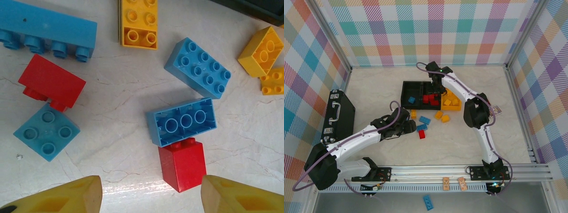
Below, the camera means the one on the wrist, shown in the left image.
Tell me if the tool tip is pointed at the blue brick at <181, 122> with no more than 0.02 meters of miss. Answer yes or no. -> no
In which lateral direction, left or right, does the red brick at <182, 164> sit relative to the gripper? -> right
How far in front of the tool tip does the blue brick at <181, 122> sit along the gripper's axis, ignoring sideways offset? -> 9.2 centimeters
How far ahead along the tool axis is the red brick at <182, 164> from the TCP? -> 6.1 centimeters
